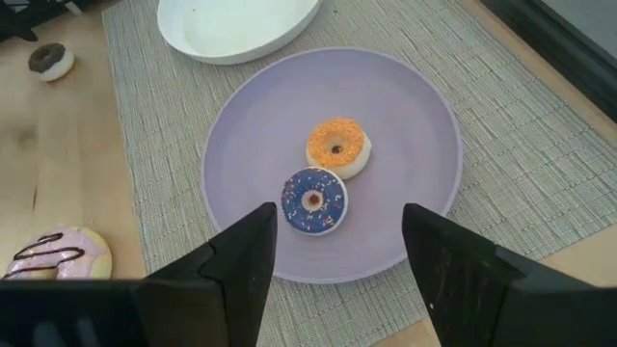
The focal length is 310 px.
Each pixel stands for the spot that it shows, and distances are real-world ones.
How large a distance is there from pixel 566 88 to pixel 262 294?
11.39 inches

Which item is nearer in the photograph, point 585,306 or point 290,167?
point 585,306

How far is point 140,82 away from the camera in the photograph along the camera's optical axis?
1.146ft

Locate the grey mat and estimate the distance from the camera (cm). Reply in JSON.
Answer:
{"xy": [540, 165], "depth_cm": 22.9}

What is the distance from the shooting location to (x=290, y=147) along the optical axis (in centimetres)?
27.0

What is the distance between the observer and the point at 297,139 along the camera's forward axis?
10.70 inches

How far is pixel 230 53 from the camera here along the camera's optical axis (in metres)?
0.304

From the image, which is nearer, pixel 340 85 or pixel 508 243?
pixel 508 243

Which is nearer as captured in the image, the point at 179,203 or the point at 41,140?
the point at 179,203

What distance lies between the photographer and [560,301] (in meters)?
0.048

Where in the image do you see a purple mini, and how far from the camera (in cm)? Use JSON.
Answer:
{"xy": [313, 200], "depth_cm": 22.6}

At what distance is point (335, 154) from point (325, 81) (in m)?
0.085

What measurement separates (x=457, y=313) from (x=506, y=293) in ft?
0.065

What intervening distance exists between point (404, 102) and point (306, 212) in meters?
0.123

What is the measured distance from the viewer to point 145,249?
0.865 feet

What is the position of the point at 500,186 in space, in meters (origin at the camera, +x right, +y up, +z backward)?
(0.141, -0.009, -0.228)

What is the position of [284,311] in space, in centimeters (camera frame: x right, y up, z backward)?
(-1.6, -9.8, -22.2)

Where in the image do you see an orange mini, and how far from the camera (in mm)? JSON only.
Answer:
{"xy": [336, 146], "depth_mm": 242}

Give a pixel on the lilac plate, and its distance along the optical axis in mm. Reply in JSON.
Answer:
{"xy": [415, 106], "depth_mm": 253}

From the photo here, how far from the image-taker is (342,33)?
1.054 feet

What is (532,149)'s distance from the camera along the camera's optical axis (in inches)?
9.22
